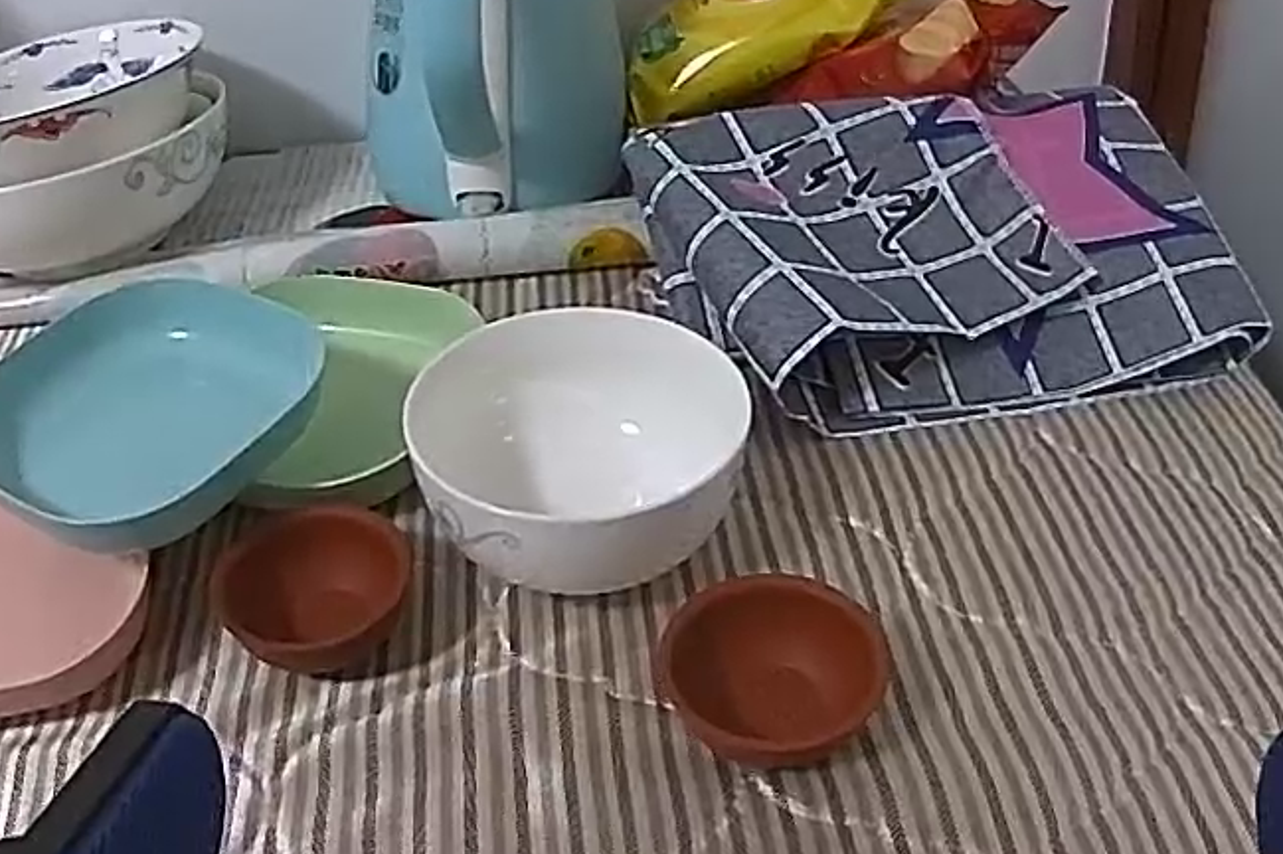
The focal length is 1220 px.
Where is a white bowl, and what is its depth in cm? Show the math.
Position in the image: (580, 443)
Edge pixels: (408, 450), (744, 450)
Span in pixels = 744 − 408 = 336 px
Actual span ≈ 11.8 cm
Depth = focal length × actual span ÷ span in pixels = 1220 × 11.8 ÷ 336 = 42.8 cm
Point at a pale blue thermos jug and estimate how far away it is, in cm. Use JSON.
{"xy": [493, 42], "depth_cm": 56.9}
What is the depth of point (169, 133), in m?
0.602
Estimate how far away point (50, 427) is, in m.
0.440
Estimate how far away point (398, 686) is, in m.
0.392
